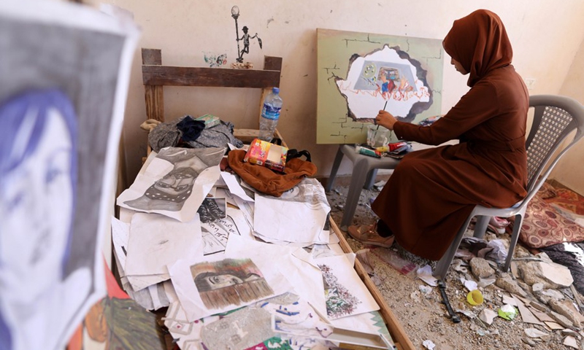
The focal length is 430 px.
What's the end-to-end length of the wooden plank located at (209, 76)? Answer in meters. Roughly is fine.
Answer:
0.7
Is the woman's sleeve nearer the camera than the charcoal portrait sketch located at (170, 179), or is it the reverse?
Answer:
charcoal portrait sketch
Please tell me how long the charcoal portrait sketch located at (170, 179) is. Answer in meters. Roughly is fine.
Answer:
0.5
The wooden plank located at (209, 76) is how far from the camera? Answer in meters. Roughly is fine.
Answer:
2.2
